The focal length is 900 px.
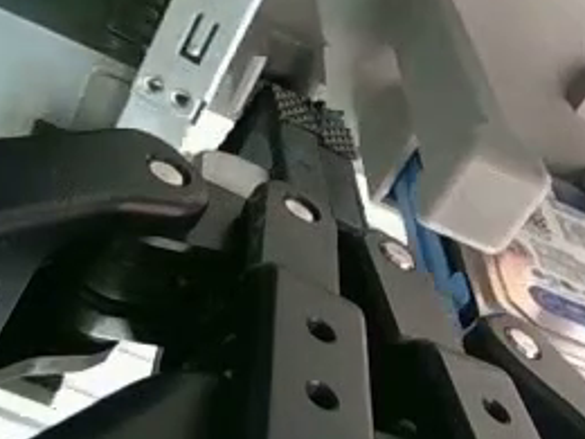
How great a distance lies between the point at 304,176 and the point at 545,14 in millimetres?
256

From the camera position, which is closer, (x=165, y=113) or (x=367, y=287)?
(x=367, y=287)

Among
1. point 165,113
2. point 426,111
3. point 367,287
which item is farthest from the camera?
point 426,111

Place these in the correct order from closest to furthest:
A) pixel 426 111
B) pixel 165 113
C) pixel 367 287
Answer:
pixel 367 287
pixel 165 113
pixel 426 111

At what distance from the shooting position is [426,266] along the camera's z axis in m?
0.309

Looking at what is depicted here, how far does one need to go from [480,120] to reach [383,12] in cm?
12.2

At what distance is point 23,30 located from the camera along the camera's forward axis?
8.04 inches

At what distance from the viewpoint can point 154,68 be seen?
0.645 ft

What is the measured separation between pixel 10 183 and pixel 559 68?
1.053ft

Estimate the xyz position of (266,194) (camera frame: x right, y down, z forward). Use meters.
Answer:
(-0.004, -0.003, 0.122)

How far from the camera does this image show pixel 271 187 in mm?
125

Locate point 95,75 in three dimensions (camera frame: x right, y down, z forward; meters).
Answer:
(-0.047, -0.034, 0.210)

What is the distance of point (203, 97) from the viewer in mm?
199

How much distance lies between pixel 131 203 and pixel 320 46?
10.92 inches

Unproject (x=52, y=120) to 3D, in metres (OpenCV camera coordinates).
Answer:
(-0.059, -0.025, 0.217)

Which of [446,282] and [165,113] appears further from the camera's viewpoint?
[446,282]

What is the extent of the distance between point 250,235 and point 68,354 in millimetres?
27

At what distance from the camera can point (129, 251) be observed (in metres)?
0.106

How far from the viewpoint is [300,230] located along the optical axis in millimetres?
117

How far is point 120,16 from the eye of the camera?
224 millimetres

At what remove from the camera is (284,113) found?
0.518 feet

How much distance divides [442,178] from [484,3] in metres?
0.143
